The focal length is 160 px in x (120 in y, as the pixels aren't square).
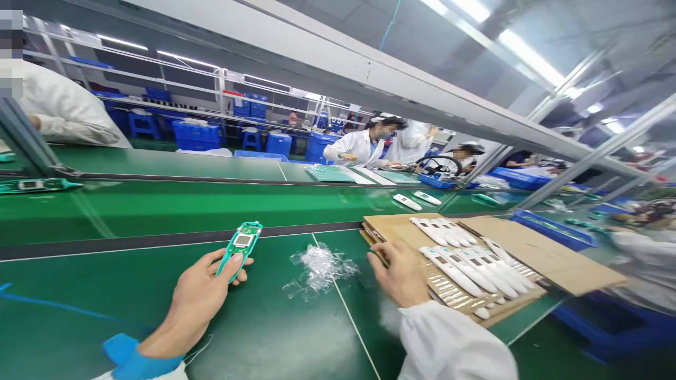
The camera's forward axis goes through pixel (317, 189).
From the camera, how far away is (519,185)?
6.657 feet

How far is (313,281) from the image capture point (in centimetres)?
32.2

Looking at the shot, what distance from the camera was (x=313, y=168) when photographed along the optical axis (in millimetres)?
955

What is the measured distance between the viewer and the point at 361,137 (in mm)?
1239

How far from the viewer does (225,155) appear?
1.85 meters

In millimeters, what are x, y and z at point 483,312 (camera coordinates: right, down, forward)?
(303, 299, 299)

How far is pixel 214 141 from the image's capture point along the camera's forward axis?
8.307 feet

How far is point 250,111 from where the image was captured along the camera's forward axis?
17.286 ft

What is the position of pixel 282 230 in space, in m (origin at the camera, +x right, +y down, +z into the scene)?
(-0.097, 0.144, 0.442)

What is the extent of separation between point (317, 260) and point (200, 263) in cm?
21.9

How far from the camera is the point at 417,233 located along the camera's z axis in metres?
0.47

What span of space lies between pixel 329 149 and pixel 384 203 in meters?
1.18

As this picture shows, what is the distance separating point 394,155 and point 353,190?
608 mm

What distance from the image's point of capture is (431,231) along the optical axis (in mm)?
490

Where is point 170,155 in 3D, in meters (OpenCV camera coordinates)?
(-1.342, -0.413, 1.479)

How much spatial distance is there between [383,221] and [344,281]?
0.25m
